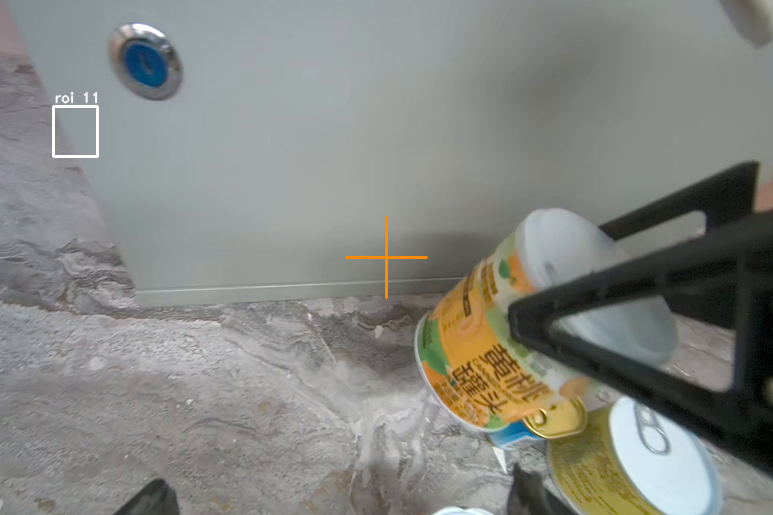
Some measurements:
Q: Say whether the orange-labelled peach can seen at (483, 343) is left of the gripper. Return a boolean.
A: False
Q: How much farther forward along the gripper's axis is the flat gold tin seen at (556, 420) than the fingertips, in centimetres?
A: 11.2 centimeters.
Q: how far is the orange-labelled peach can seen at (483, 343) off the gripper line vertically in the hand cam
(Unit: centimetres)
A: 0.2 centimeters up.
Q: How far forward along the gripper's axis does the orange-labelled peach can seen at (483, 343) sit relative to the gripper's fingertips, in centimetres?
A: 6.6 centimeters.
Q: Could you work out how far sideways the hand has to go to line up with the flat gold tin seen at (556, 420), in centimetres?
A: 15.3 centimeters right.
